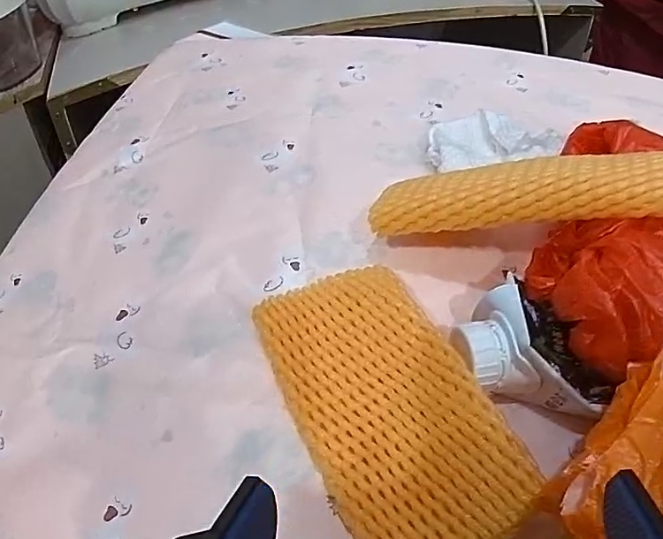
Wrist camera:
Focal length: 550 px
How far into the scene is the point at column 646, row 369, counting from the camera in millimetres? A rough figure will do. 153 millimetres.
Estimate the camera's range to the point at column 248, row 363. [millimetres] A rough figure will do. 235 millimetres.
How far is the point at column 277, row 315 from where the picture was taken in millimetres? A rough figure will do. 229 millimetres.
